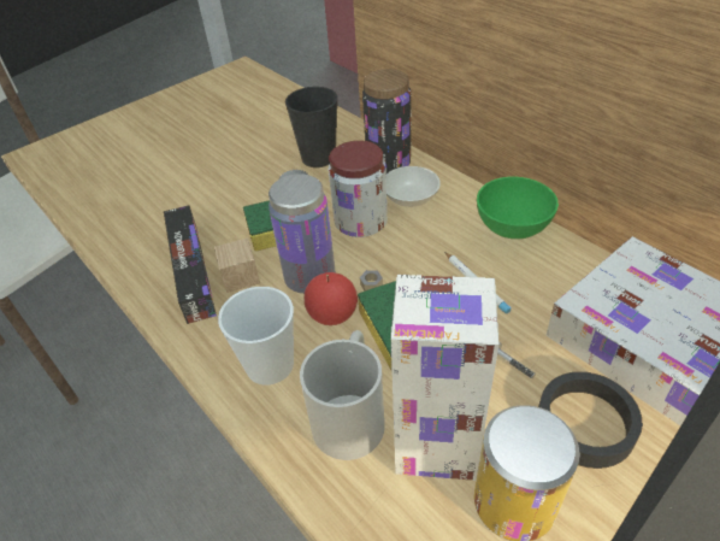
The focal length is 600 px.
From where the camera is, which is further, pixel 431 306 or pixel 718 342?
pixel 718 342

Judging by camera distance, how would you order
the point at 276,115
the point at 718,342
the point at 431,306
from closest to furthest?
the point at 431,306 → the point at 718,342 → the point at 276,115

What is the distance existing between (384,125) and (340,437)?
1.564ft

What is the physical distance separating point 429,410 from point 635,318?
273mm

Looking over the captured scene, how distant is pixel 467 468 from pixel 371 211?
364 mm

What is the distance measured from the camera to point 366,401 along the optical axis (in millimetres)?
531

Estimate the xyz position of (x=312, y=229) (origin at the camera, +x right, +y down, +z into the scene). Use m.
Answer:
(-0.054, -0.047, 0.678)

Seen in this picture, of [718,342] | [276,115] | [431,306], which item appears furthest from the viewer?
[276,115]

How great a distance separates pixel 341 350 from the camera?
22.96 inches

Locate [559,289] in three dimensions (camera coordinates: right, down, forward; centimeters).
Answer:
(24.5, 2.4, 73.5)

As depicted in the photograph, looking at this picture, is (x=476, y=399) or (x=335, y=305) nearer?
(x=476, y=399)

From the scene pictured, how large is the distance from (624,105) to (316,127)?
52.4cm

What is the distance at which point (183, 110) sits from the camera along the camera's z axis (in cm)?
111.0

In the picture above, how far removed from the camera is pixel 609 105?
1.023 metres

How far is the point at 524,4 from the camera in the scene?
41.38 inches

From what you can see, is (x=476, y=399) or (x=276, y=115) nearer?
(x=476, y=399)

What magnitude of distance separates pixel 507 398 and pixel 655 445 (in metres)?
0.145

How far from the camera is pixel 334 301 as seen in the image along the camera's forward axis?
675 mm

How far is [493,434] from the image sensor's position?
18.88 inches

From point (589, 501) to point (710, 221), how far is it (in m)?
0.646

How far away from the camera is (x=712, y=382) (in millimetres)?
184

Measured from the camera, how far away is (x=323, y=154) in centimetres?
93.3

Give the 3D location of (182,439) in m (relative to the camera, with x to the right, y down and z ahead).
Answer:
(-0.467, 0.443, 1.557)
